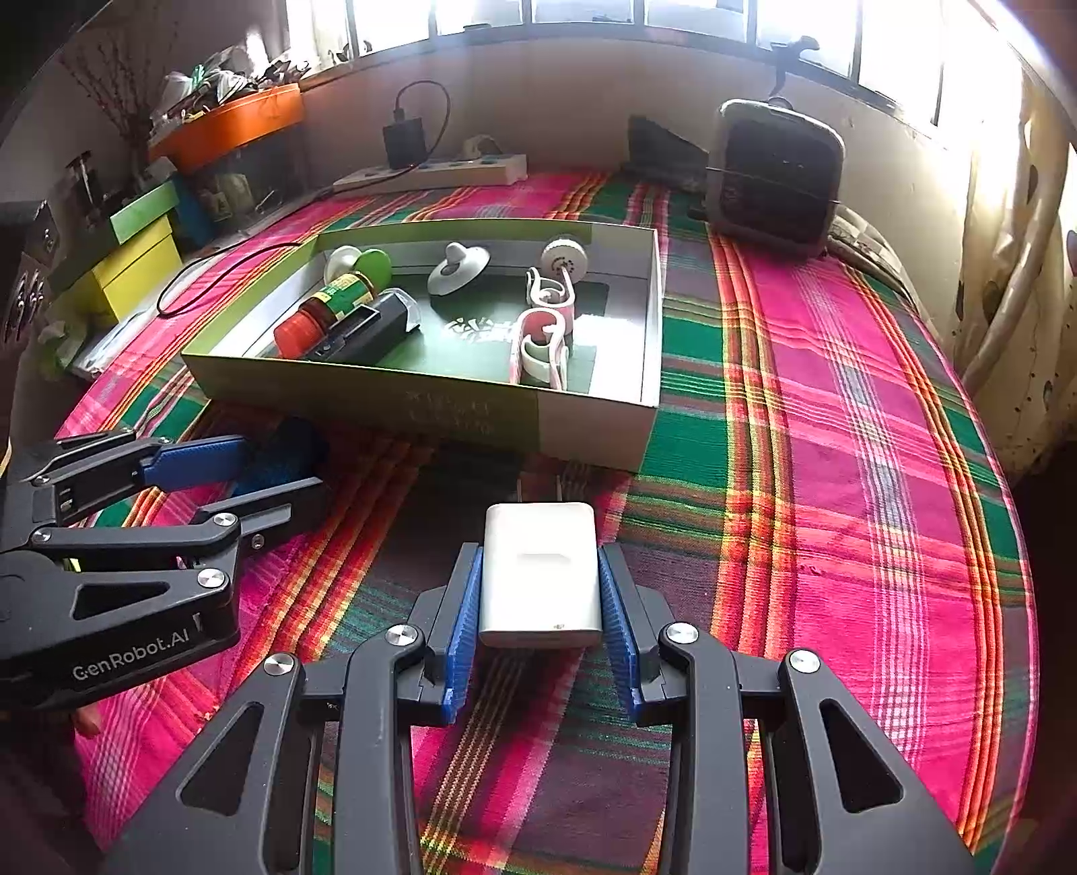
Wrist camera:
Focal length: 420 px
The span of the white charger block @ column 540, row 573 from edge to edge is 1.2 inches.
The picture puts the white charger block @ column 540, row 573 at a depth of 4.2 inches.
